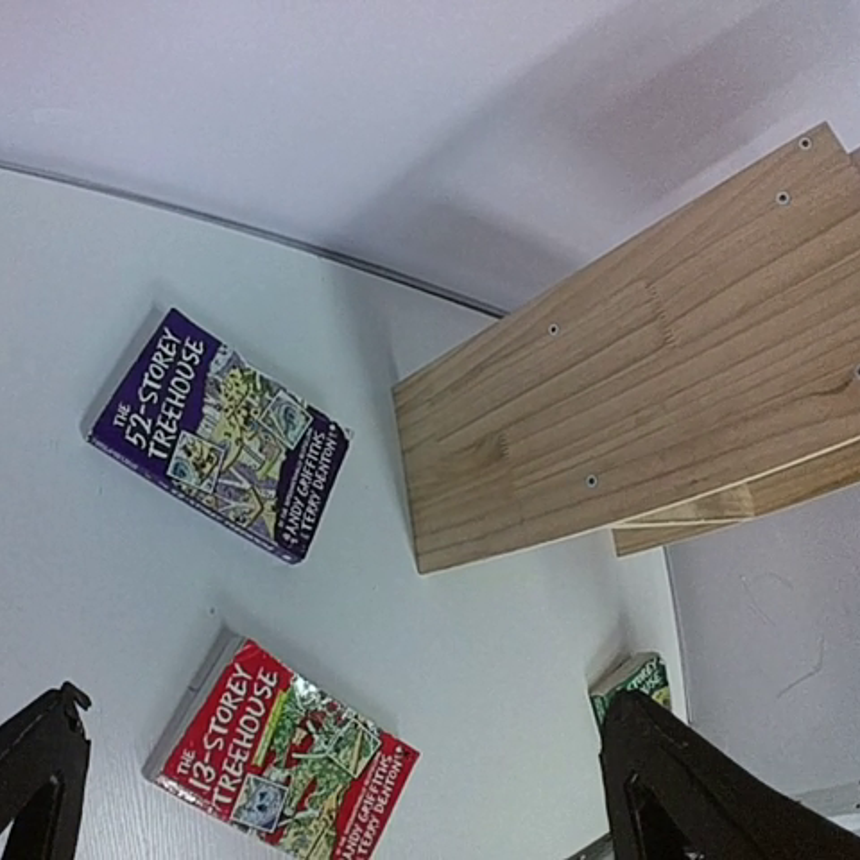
Q1. Is the red book located at (264, 751) outside the sphere of radius 22 cm centered on the gripper fingertips?
A1. Yes.

Q2. i want the purple book located at (208, 429) where the red book located at (264, 751) is. how far left/right, up/down and forward/back in camera terms? Report lengths in cm.
A2. Right: 4.8 cm, down: 23.7 cm, back: 7.1 cm.

